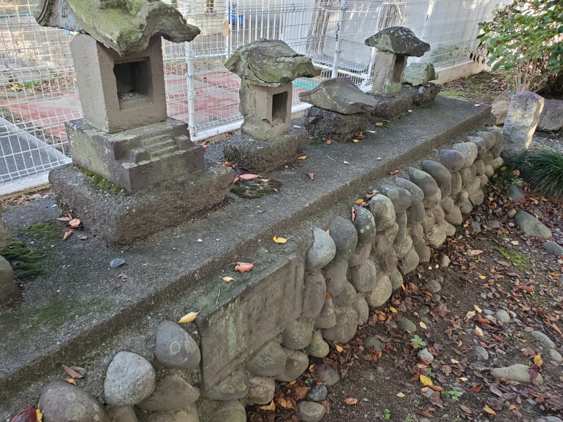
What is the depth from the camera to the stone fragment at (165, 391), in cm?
204.9
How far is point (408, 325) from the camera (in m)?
2.778
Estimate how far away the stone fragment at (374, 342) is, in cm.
265.5
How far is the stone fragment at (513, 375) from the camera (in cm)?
299.7
